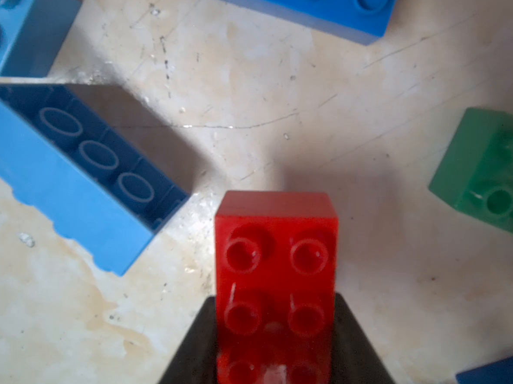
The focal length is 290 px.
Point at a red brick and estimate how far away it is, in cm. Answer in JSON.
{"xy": [274, 230], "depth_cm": 7.6}
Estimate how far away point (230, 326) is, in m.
0.076
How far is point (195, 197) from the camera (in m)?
0.119
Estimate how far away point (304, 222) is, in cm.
7.5
